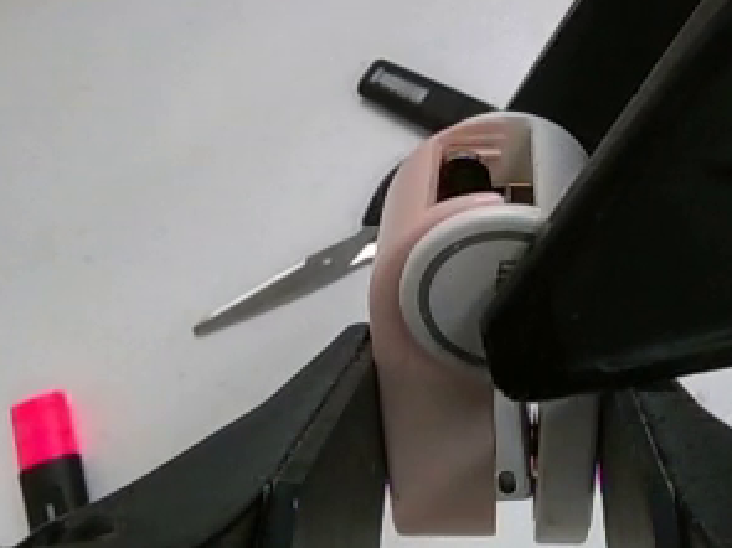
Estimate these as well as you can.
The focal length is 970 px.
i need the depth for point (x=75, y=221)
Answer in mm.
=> 528 mm
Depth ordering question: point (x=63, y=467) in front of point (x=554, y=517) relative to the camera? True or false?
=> false
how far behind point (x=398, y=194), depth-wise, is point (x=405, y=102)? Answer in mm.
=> 367 mm
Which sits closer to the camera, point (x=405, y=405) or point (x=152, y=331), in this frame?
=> point (x=405, y=405)
